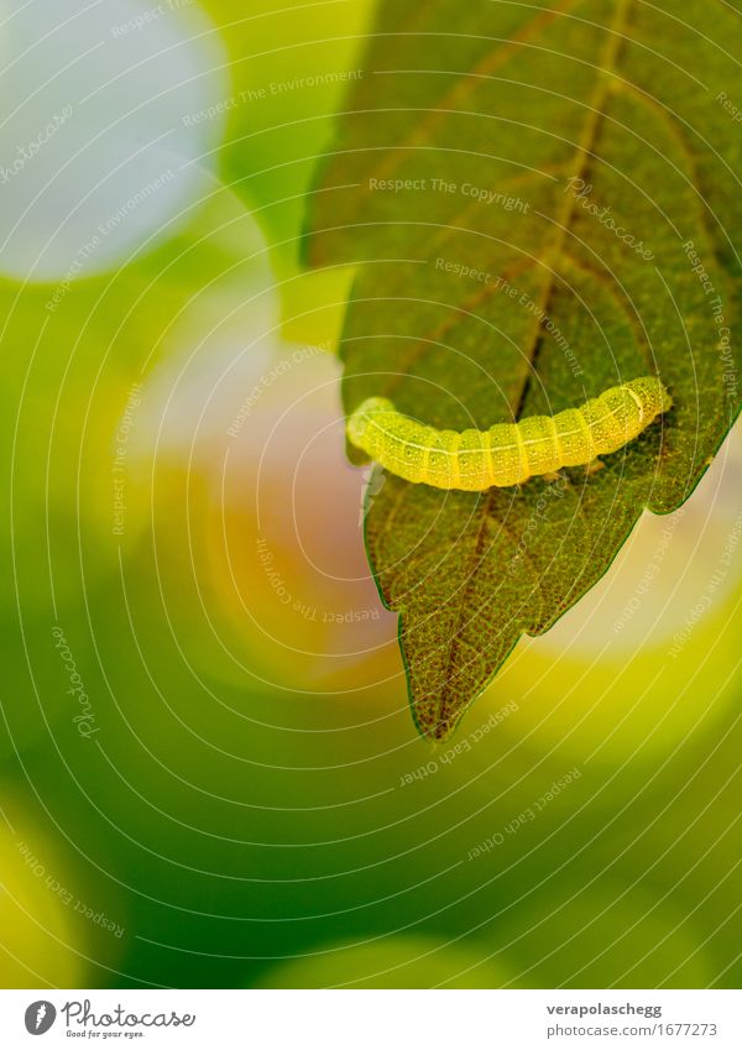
**Question:** How long is the caterpillar body segment at x=506, y=438 (cm)?
**Answer:** 2.1 cm

**Question:** Let's figure out how wide the caterpillar body segment at x=506, y=438 is. Give it in cm.
**Answer:** 0.4 cm

**Question:** what depth is the caterpillar body segment at x=506, y=438 at
Give it in cm.
**Answer:** 6.4 cm

